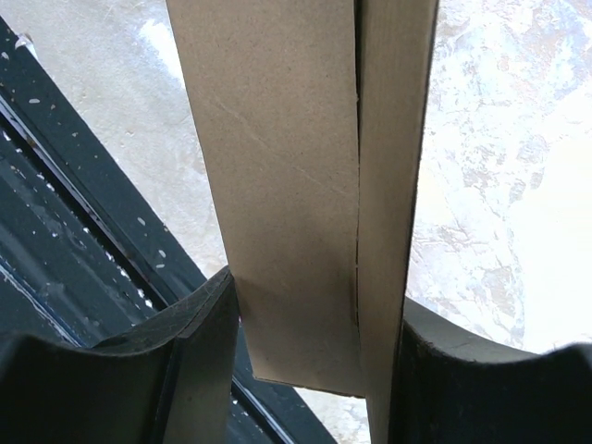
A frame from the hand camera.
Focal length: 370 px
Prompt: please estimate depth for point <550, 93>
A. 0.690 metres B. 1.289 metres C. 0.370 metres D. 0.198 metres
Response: D.

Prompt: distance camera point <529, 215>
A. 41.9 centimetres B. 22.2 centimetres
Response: B.

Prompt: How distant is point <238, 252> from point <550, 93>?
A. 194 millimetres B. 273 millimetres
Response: A.

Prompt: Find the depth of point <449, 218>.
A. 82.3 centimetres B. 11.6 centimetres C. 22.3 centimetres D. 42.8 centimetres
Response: C.

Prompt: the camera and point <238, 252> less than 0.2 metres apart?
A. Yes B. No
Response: A.

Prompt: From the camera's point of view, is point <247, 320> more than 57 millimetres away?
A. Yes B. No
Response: A.

